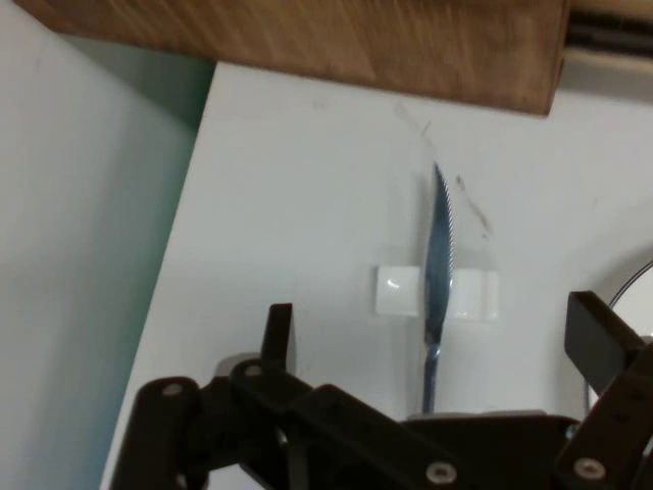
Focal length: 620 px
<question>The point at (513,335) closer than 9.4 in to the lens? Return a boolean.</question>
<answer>false</answer>
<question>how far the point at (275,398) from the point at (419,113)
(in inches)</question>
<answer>12.7</answer>
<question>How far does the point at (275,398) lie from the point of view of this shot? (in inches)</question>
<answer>4.8</answer>
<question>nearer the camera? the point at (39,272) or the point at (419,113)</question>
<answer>point at (419,113)</answer>
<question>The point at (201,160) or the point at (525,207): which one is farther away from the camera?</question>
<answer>point at (201,160)</answer>
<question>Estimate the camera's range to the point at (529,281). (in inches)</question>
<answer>14.6</answer>
